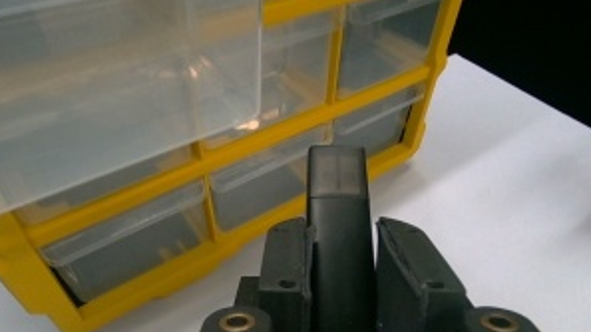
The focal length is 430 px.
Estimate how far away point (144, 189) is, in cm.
28.7
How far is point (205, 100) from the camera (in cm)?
16.6
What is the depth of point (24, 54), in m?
0.123
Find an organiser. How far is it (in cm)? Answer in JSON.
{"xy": [110, 253], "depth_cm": 31.6}
